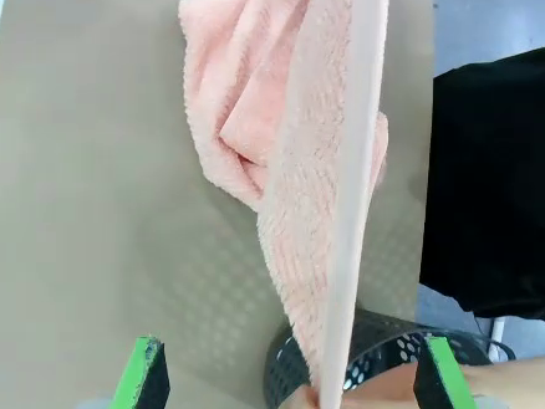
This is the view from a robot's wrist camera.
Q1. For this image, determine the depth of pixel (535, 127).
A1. 49.7 cm

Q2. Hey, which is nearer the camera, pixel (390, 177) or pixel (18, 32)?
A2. pixel (18, 32)

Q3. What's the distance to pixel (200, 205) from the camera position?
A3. 53.5 cm

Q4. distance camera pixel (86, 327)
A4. 49.6 cm

